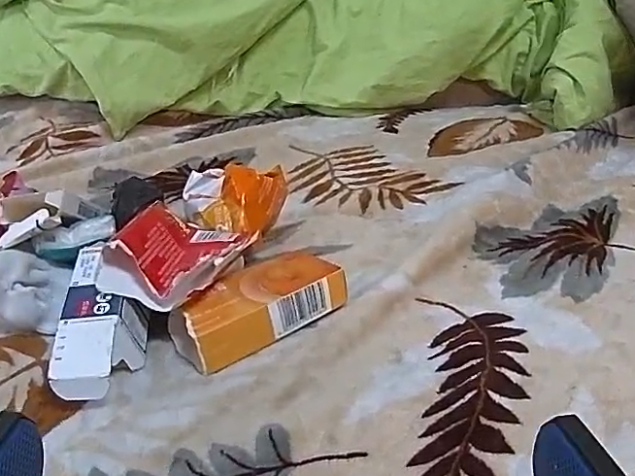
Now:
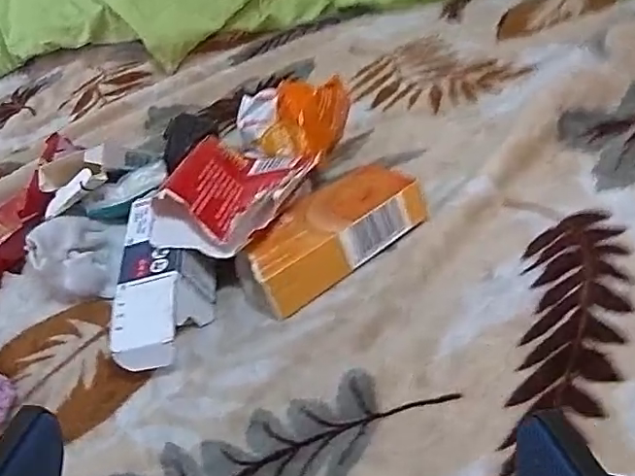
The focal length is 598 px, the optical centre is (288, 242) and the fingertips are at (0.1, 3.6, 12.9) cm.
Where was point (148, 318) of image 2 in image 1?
[87, 353]
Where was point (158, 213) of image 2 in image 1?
[106, 261]
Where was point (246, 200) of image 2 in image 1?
[189, 262]
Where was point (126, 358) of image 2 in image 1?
[63, 387]
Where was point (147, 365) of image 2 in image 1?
[81, 396]
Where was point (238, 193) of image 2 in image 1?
[179, 256]
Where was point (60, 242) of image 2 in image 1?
[8, 273]
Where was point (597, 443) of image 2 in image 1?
out of view
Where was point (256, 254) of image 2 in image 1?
[191, 312]
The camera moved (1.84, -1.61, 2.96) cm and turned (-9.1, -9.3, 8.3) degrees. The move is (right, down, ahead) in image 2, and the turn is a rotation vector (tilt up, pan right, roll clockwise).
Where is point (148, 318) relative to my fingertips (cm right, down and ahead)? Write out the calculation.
Same point in image 1: (87, 353)
Lens distortion: too large to triangulate
Depth by eye ≈ 27.7 cm
Right of the camera ≈ -6.7 cm
Down from the camera ≈ 3.6 cm
From the fingertips = (right, down, depth) − fingertips = (-6.7, 3.6, 27.7) − (0.1, 3.6, 12.9) = (-6.8, 0.0, 14.8) cm
Between the fingers? no
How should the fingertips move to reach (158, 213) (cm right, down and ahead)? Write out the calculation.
Same point in image 1: (106, 261)
Lens distortion: too large to triangulate
Depth by eye ≈ 31.9 cm
Right of the camera = (x − centre x) × depth ÷ focal length = (158 − 288) × 31.9 ÷ 598 = -6.9 cm
Down from the camera = (y − centre y) × depth ÷ focal length = (213 − 242) × 31.9 ÷ 598 = -1.5 cm
From the fingertips = (right, down, depth) − fingertips = (-6.9, -1.5, 31.9) − (0.1, 3.6, 12.9) = (-7.0, -5.1, 19.0) cm
Between the fingers? no
